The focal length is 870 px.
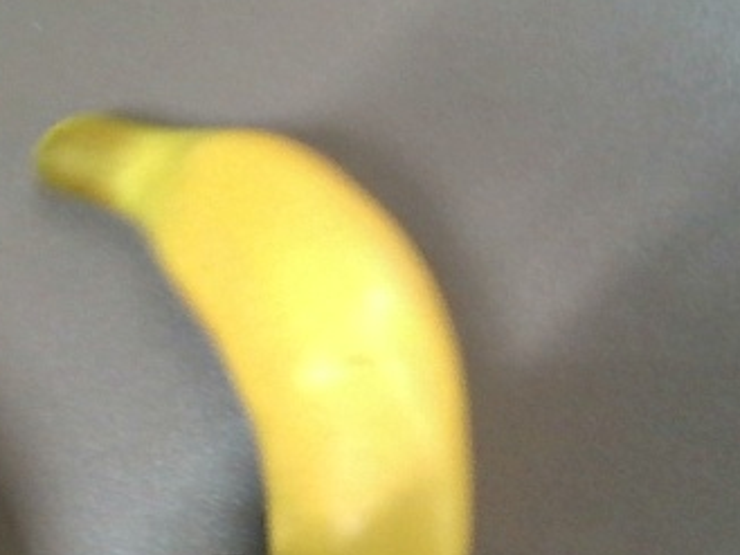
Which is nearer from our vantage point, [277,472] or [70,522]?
[277,472]

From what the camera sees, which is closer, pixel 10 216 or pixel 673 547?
pixel 673 547

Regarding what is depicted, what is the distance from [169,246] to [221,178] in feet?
0.053

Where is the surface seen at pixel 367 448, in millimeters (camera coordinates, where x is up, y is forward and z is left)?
(-28, 140, 0)

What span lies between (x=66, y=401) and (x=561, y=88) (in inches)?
4.78

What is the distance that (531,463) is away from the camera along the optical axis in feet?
0.564

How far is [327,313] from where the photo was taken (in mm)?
145

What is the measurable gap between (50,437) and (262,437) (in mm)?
62

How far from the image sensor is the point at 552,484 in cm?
17.1

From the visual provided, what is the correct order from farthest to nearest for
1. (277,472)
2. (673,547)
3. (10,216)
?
(10,216) > (673,547) > (277,472)

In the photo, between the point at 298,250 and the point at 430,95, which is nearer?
the point at 298,250

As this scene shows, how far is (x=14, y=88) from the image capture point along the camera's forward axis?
191 millimetres

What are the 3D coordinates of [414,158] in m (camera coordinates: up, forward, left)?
(0.024, 0.178, -0.009)

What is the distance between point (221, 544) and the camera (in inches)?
7.09

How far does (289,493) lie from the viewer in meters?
0.144

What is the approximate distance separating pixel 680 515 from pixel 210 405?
9.7 cm

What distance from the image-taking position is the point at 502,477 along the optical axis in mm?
172

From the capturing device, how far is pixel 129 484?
0.183m

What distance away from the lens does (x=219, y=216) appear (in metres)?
0.155

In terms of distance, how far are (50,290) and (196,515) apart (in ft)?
0.186

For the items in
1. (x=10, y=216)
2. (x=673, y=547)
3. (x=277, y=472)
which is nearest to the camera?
(x=277, y=472)

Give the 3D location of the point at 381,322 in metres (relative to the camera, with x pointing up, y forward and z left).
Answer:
(-0.007, 0.143, -0.002)

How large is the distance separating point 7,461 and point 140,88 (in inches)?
3.32
